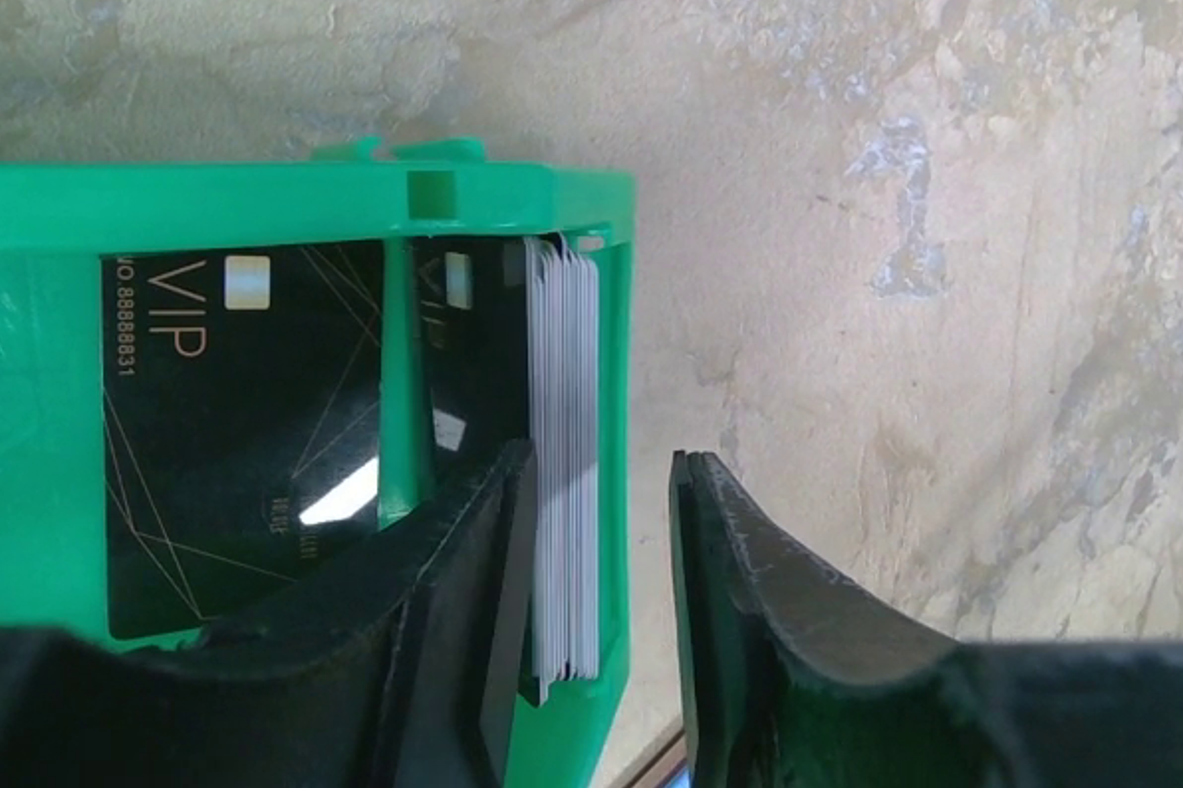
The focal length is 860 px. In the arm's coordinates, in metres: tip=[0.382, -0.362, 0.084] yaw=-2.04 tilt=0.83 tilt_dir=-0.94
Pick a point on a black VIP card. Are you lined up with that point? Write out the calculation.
Black VIP card: pixel (241, 326)
Where the gripper would land if it went straight down: (581, 449)
Error right in the picture ≈ -0.054 m
Error up in the picture ≈ 0.020 m
Picture right, in the arm's axes = (cos(yaw), sin(yaw)) = (cos(-2.04), sin(-2.04)) = (-0.452, -0.892)
Picture up, in the arm's axes = (-sin(yaw), cos(yaw)) = (0.892, -0.452)
Move = error right × picture right + error up × picture up = -0.054 × (-0.452, -0.892) + 0.020 × (0.892, -0.452) = (0.042, 0.039) m
Goal = tip + move = (0.382, -0.362) + (0.042, 0.039) = (0.424, -0.323) m
Distance to move = √(0.042² + 0.039²) = 0.057 m
Lined up (within 0.02 m)? 0.057 ≥ 0.02, so no
